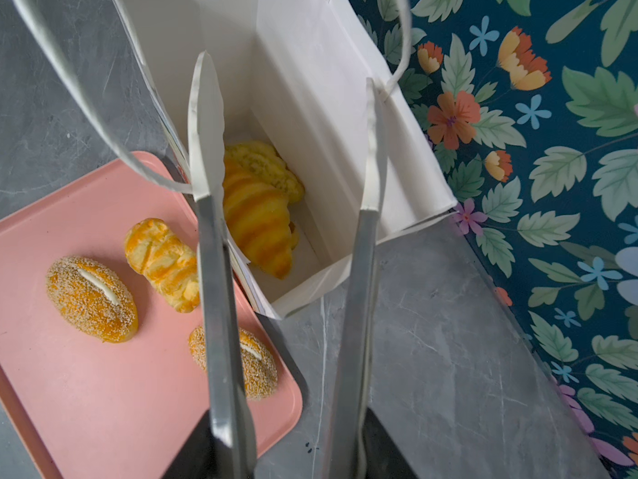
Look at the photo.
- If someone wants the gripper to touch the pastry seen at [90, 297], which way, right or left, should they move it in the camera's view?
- left
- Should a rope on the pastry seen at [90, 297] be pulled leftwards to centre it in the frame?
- no
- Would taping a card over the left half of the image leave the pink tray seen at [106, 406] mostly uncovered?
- no
